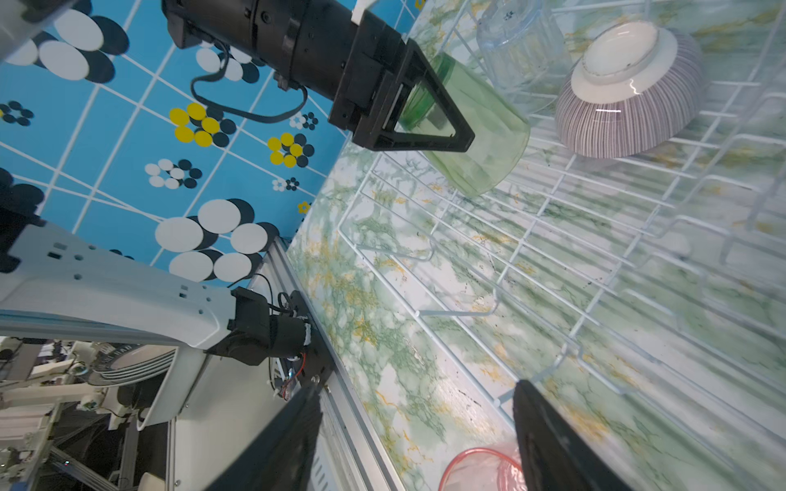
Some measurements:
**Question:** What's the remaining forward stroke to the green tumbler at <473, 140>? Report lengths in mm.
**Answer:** 170 mm

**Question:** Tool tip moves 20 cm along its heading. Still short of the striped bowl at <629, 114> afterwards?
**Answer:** no

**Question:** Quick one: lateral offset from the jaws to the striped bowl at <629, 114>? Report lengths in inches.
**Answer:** right 6.7 in

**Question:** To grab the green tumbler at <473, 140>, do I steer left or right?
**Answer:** right

